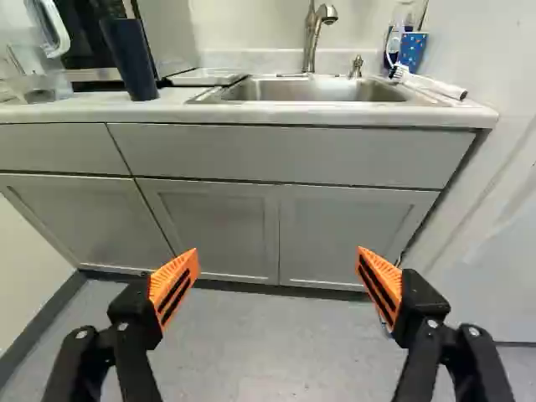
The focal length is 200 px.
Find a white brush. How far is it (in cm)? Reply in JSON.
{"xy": [400, 74], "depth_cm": 59.0}
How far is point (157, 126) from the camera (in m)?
0.474
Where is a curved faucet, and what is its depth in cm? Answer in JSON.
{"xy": [327, 14], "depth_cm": 52.8}
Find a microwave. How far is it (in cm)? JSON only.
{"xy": [166, 18], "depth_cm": 58.5}
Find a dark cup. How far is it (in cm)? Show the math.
Pixel: (123, 33)
Opposite edges: (115, 63), (147, 52)
Apparent size = sqrt((147 - 115)^2 + (63 - 52)^2) = 34 px
Real size: about 7.4 cm
Depth = focal length * real size / apparent size = 200 * 7.4 / 34 = 43.5 cm
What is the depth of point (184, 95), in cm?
53.3
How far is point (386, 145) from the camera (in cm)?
45.2
